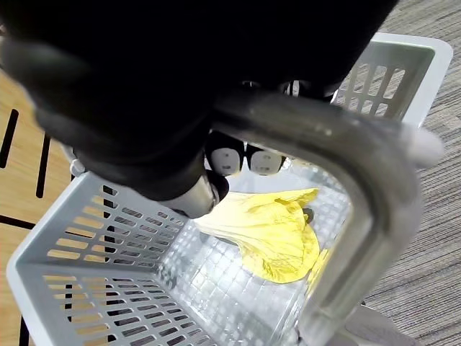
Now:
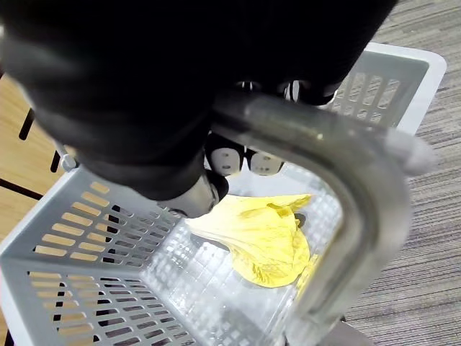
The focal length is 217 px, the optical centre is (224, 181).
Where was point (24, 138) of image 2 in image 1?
[4, 166]
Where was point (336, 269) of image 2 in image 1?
on the gripper
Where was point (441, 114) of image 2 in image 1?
hidden
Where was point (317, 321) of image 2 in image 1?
on the gripper
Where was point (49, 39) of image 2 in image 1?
on the gripper
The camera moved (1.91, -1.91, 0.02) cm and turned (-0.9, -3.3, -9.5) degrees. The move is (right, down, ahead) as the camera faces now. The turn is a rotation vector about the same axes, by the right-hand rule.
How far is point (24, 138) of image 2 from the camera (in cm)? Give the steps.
Same point in image 1: (4, 166)
Lens distortion: small
Corrected for the turn = (4, 166) rotated by (0.9, 3.3, 9.5) degrees = (33, 130)
Shift in x = 33 - 24 = 9 px, too small to triangulate
Depth ~ 51.1 cm
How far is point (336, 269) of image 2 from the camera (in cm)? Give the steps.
Same point in image 1: it moves with the camera, so can't triangulate
Depth ~ 6.7 cm
